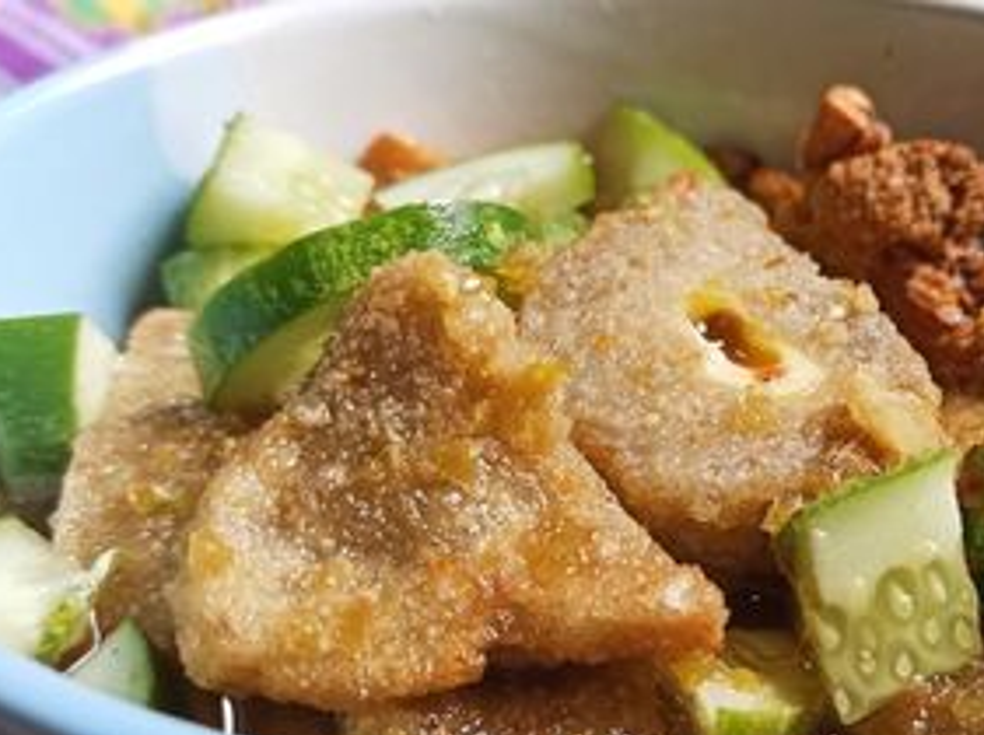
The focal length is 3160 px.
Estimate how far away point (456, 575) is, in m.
0.261
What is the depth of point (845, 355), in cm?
29.5
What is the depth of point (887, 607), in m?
0.268
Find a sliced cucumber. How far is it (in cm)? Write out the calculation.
Position in the image: (316, 292)
Endpoints: (197, 365), (499, 204)
Size in pixels = sqrt((499 - 197)^2 + (365 - 204)^2) = 342 px
Physical size: about 3.2 cm
Distance = focal length * physical size / size in pixels = 3160 * 3.2 / 342 = 29.6 cm
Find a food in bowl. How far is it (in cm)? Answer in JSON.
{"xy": [635, 467], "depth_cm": 27.9}
